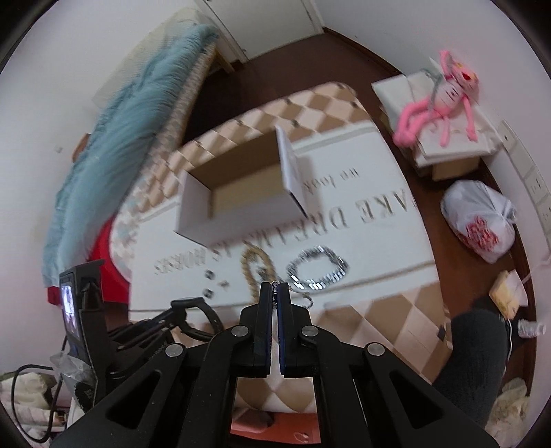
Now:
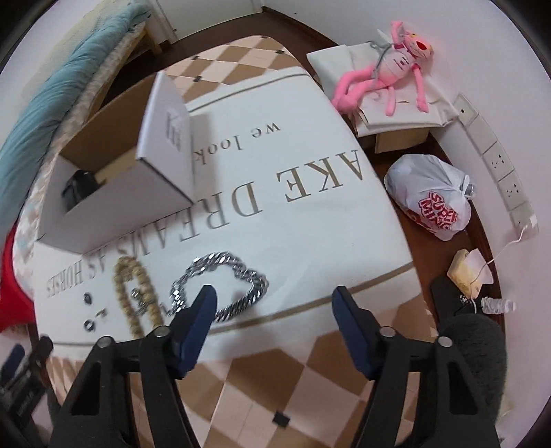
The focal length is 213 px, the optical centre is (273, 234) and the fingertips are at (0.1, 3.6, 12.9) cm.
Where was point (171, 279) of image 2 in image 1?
[286, 262]
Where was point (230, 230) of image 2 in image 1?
[329, 235]
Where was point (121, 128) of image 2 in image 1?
[242, 161]
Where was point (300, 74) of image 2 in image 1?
[371, 128]
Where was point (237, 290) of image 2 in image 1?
[332, 270]
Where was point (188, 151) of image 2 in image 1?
[301, 183]
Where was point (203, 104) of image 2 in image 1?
[303, 147]
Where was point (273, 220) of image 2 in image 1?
[354, 232]
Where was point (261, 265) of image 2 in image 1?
[346, 256]
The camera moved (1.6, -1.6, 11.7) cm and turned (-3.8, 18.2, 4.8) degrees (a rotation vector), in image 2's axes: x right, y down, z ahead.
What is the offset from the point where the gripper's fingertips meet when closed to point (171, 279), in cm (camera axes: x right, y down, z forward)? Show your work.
Match in image 1: (286, 262)
Lens distortion: too large to triangulate
Estimated depth ≈ 15.4 cm
Right of the camera ≈ -8.2 cm
Down from the camera ≈ 3.6 cm
From the fingertips = (right, down, depth) − fingertips = (-8.2, 3.6, 15.4) − (0.1, 3.6, 12.9) = (-8.3, 0.0, 2.5) cm
Between the fingers? no
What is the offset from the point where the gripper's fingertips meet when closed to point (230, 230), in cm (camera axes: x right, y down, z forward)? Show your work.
Match in image 1: (329, 235)
Lens distortion: too large to triangulate
Estimated depth ≈ 15.7 cm
Right of the camera = (x − centre x) × depth ÷ focal length = (230 − 273) × 15.7 ÷ 213 = -3.2 cm
Down from the camera = (y − centre y) × depth ÷ focal length = (230 − 234) × 15.7 ÷ 213 = -0.3 cm
From the fingertips = (right, down, depth) − fingertips = (-3.2, -0.3, 15.7) − (0.1, 3.6, 12.9) = (-3.3, -3.9, 2.8) cm
Between the fingers? no
